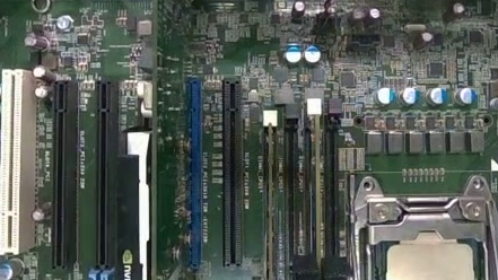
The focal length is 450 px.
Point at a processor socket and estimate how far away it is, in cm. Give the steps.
Pixel: (428, 268)
Edges: (385, 278), (474, 278)
Apparent size = 474 - 385 = 89 px
Actual size: about 4.4 cm
Distance = focal length * actual size / apparent size = 450 * 4.4 / 89 = 22.2 cm
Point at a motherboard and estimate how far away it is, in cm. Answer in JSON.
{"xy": [237, 52], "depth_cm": 22.6}
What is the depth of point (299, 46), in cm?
22.7
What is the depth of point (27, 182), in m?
0.210
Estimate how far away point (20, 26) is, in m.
0.222
